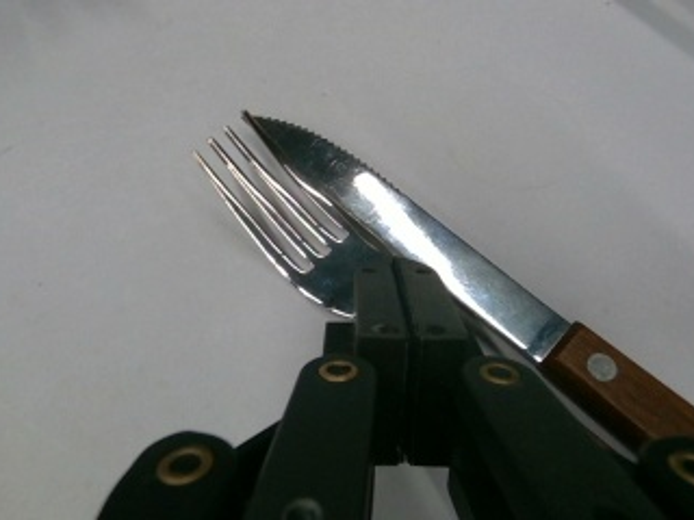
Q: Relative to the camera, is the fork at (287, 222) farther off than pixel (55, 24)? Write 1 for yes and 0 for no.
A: 0
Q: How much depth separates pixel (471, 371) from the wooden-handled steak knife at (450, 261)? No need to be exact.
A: 1 inch.
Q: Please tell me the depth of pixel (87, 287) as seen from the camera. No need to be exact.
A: 5 inches.
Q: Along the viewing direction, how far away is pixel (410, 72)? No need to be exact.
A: 6 inches.
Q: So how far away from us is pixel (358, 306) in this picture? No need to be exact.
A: 3 inches.
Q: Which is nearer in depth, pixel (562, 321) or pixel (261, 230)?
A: Pixel (562, 321).
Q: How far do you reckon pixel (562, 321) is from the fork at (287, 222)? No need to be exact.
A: 3 inches.
